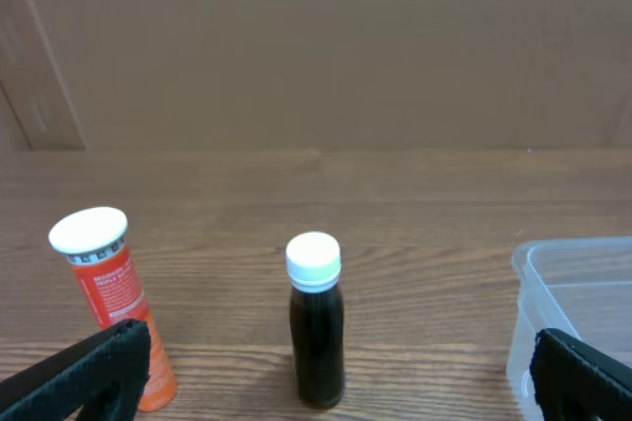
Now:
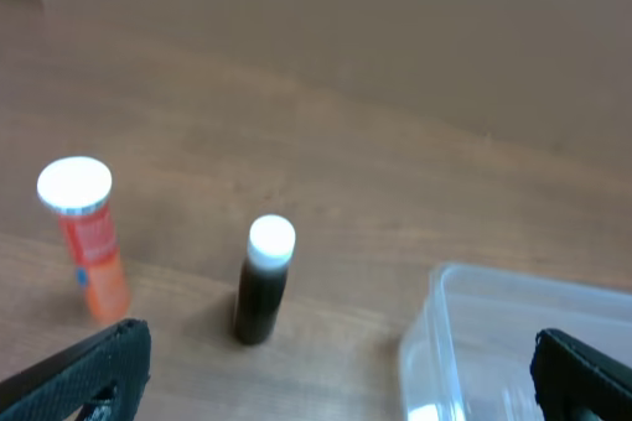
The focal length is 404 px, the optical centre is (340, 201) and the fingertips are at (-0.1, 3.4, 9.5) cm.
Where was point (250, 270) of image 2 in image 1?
[297, 297]
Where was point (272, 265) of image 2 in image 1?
[319, 284]
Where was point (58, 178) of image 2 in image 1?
[71, 227]
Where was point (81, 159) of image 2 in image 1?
[94, 209]
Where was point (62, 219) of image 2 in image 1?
[78, 271]
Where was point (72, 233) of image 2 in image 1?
[91, 289]
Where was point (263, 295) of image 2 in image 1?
[316, 321]
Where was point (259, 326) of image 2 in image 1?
[324, 375]
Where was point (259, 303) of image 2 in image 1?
[315, 335]
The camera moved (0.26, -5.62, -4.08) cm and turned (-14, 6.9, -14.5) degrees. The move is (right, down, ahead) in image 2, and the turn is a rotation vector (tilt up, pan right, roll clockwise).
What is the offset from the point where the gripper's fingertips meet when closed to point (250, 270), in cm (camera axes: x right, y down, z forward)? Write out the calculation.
Match in image 1: (297, 297)
Lens distortion: small
Corrected for the turn = (297, 297) rotated by (14, -6.9, 14.5) degrees = (238, 179)
Disparity in y = 179 − 270 = -91 px
Pixels from centre = 179 − 201 = -22 px
Depth = (focal length × move down − pixels from centre × move ahead) / disparity = (404 × (-5.62) − (-22) × (-4.08)) / (-91) = (-2270.48 − 89.76) / (-91) = -2360.24 / (-91) = 25.9 cm
Right of the camera = (x − centre x) × depth / focal length = (250 − 340) × 25.9 / 404 = -5.8 cm
Down from the camera = (y − centre y) × depth / focal length = (270 − 201) × 25.9 / 404 = 4.4 cm
From the fingertips = (right, down, depth) − fingertips = (-5.8, 4.4, 25.9) − (-0.1, 3.4, 9.5) = (-5.7, 1.0, 16.4) cm
Between the fingers? no
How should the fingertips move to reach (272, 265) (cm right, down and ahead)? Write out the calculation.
Match in image 1: (319, 284)
Lens distortion: small
Corrected for the turn = (319, 284) rotated by (14, -6.9, 14.5) degrees = (263, 172)
Disparity in y = 172 − 265 = -93 px
Pixels from centre = 172 − 201 = -29 px
Depth = (focal length × move down − pixels from centre × move ahead) / disparity = (404 × (-5.62) − (-29) × (-4.08)) / (-93) = (-2270.48 − 118.32) / (-93) = -2388.8 / (-93) = 25.7 cm
Right of the camera = (x − centre x) × depth / focal length = (272 − 340) × 25.7 / 404 = -4.3 cm
Down from the camera = (y − centre y) × depth / focal length = (265 − 201) × 25.7 / 404 = 4.1 cm
From the fingertips = (right, down, depth) − fingertips = (-4.3, 4.1, 25.7) − (-0.1, 3.4, 9.5) = (-4.2, 0.7, 16.2) cm
Between the fingers? no
